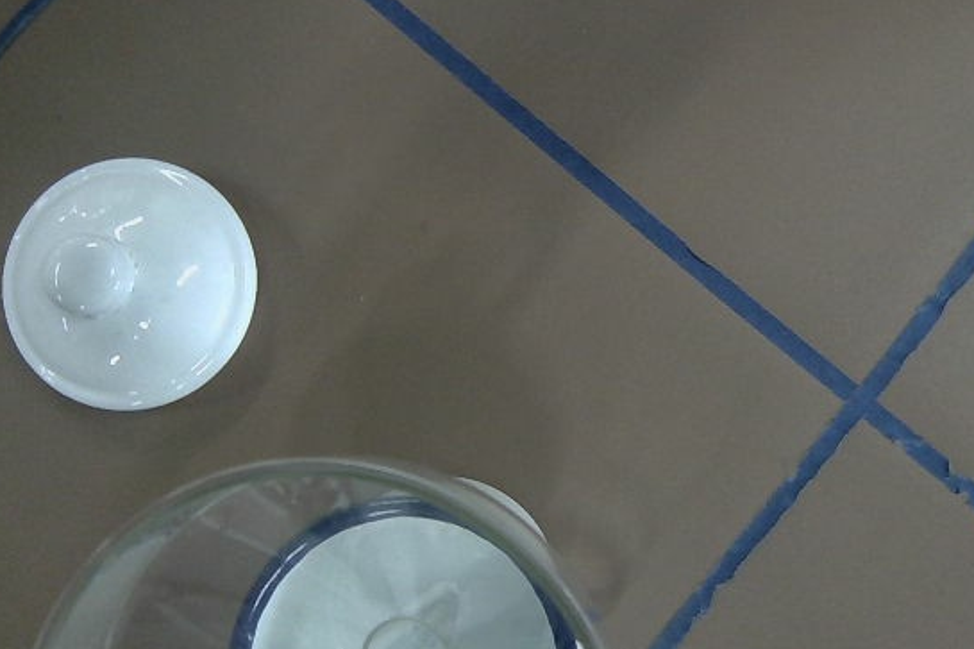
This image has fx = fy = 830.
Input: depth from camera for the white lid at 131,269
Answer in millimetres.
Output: 346
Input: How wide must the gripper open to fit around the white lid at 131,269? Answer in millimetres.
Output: 106
